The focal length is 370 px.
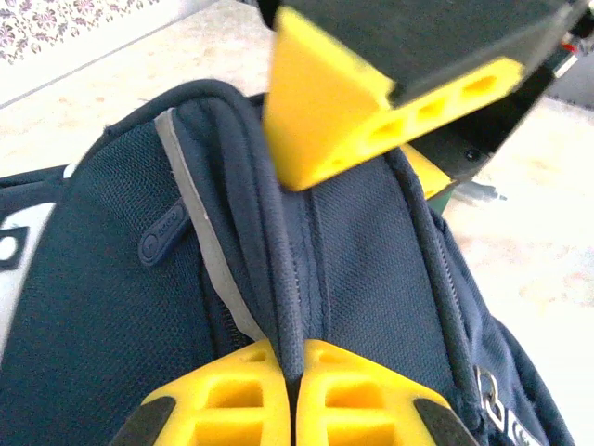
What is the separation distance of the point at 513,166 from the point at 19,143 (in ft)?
1.88

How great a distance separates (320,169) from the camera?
90 mm

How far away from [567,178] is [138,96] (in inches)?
21.16

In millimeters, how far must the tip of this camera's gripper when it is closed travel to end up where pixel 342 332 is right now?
15

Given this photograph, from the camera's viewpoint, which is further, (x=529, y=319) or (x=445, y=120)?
(x=529, y=319)

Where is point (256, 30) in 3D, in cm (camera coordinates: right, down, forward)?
(-5.9, -33.5, 62.1)

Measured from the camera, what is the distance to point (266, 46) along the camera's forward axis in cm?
58.3

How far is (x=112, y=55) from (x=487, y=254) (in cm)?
57.8

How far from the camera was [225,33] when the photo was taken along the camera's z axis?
607 mm

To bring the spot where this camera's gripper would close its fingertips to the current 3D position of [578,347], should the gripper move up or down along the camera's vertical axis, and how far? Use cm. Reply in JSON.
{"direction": "down", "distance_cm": 6.3}

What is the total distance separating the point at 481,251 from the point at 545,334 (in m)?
0.09

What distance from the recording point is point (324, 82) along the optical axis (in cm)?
7.7

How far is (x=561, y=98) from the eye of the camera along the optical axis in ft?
1.85

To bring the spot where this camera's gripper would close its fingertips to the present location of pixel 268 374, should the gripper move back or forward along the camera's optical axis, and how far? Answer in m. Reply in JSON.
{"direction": "back", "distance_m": 0.022}

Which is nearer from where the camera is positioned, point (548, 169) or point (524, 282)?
point (524, 282)

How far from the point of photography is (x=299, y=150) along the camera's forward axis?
0.295ft

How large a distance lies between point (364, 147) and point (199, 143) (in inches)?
1.98

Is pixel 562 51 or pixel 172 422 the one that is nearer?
pixel 172 422

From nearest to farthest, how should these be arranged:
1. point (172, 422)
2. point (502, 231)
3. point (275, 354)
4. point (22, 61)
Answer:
1. point (172, 422)
2. point (275, 354)
3. point (502, 231)
4. point (22, 61)

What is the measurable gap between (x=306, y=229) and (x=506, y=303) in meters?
0.28

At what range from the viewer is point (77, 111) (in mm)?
461

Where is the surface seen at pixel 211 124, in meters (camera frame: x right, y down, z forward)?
(-0.023, -0.030, 0.107)

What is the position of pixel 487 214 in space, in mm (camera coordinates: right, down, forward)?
(203, -12, 373)

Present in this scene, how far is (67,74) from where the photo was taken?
20.25 inches

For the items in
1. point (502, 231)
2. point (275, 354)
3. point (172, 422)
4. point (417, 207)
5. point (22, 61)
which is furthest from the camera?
point (22, 61)

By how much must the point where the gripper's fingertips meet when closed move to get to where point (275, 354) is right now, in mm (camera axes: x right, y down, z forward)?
(-4, -6, -14)

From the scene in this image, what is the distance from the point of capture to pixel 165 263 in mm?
126
